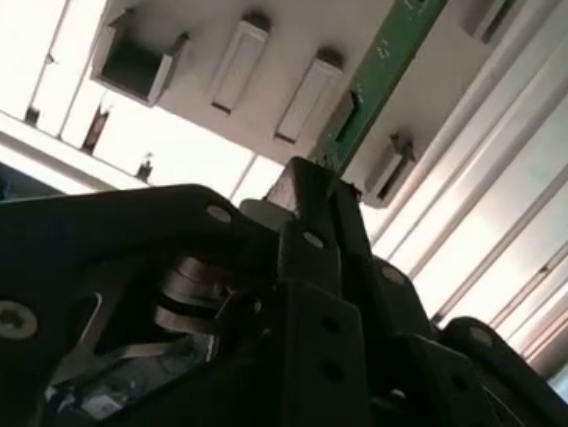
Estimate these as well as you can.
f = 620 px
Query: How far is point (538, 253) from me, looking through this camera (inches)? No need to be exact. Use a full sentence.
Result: Point (538, 253) has a depth from the camera of 17 inches.
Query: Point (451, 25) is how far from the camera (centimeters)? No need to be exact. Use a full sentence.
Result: Looking through the camera, point (451, 25) is about 35 centimeters away.
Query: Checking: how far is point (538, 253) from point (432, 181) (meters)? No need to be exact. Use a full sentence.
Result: The segment joining point (538, 253) and point (432, 181) has a length of 0.10 meters.
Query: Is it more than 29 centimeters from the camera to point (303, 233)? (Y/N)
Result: N.
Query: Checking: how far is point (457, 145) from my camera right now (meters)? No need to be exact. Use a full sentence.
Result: Point (457, 145) appears at a camera distance of 0.40 meters.
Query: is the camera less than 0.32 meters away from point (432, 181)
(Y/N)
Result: N.
